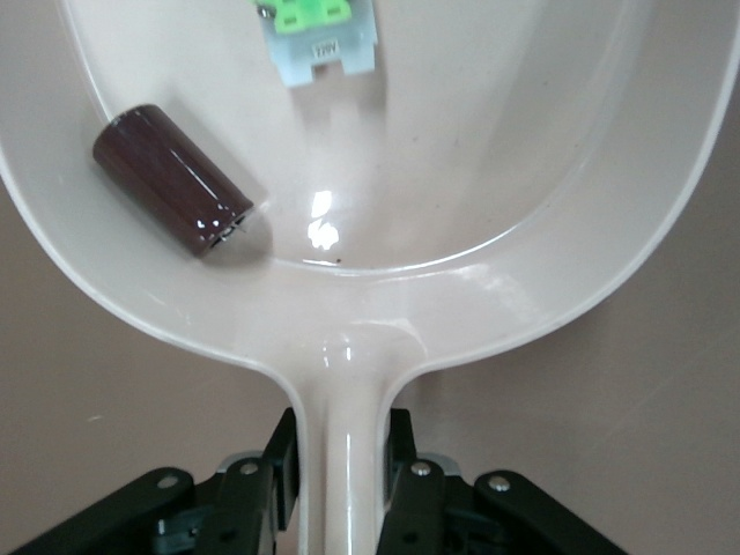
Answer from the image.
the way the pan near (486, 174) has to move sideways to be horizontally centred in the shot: left.
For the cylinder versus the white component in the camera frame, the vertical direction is down.
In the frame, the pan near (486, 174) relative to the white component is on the right.
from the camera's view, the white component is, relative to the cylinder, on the right.
